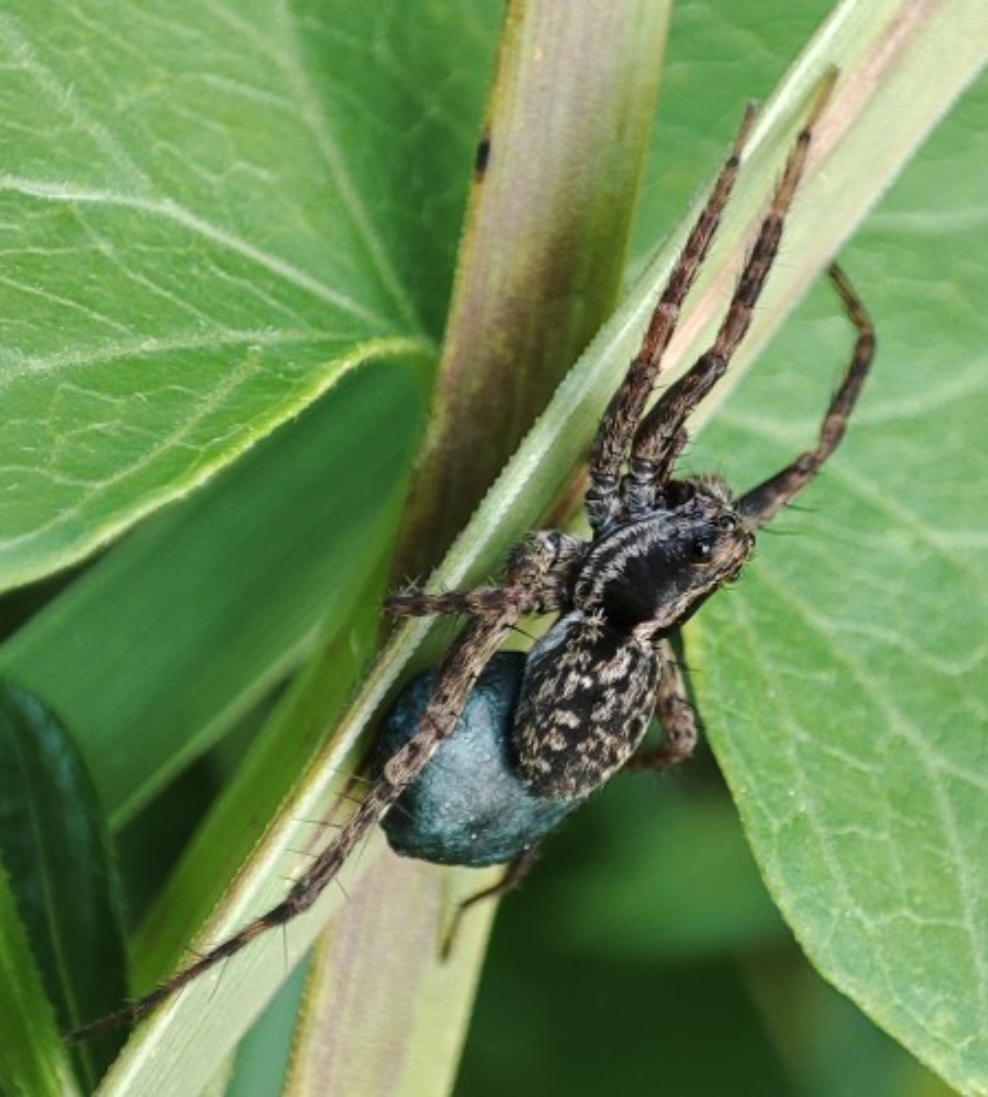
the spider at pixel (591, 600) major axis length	23 millimeters.
